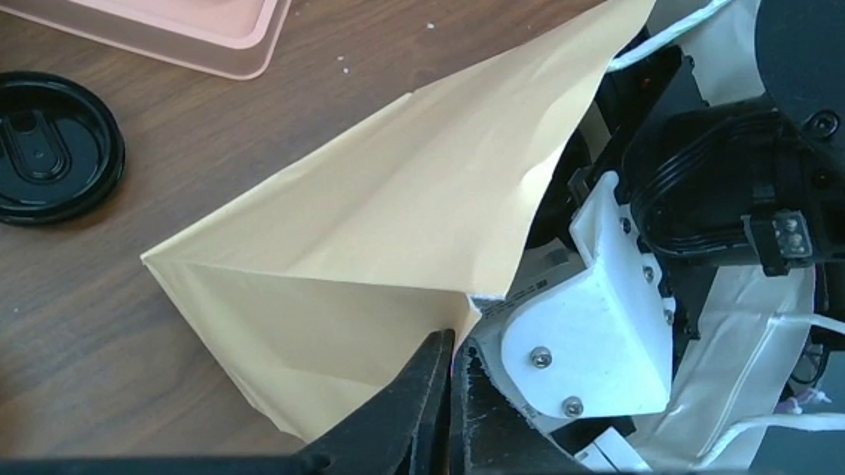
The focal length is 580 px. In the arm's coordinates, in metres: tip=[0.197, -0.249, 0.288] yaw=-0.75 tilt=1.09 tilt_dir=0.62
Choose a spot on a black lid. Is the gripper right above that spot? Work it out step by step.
Black lid: pixel (61, 140)
Going straight down, the gripper lands at: (327, 363)
Error right in the picture ≈ -0.168 m
Error up in the picture ≈ 0.130 m
Picture right, in the arm's axes = (cos(yaw), sin(yaw)) = (cos(-0.75), sin(-0.75)) = (0.732, -0.682)
Picture up, in the arm's axes = (-sin(yaw), cos(yaw)) = (0.682, 0.732)
Move = error right × picture right + error up × picture up = -0.168 × (0.732, -0.682) + 0.130 × (0.682, 0.732) = (-0.034, 0.210) m
New position = tip + move = (0.197, -0.249) + (-0.034, 0.210) = (0.163, -0.039) m
Length of the move = √((-0.034)² + 0.210²) = 0.213 m
Lined up (within 0.02 m)? 0.213 ≥ 0.02, so no
